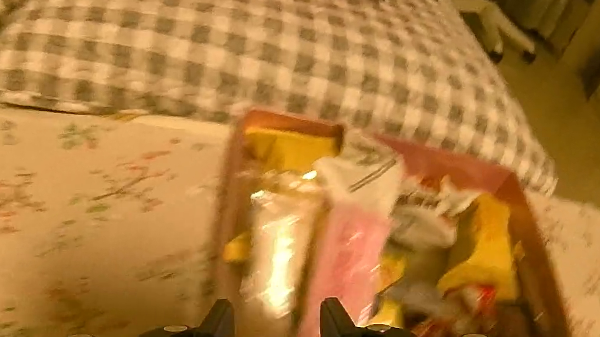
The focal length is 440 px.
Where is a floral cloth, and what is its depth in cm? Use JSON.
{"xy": [64, 223], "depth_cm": 27.2}
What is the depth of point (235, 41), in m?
0.35
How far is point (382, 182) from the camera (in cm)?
29.9
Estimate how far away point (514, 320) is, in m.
0.28
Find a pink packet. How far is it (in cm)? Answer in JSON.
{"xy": [348, 250], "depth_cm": 24.0}
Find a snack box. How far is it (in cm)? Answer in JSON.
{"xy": [535, 327], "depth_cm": 27.5}
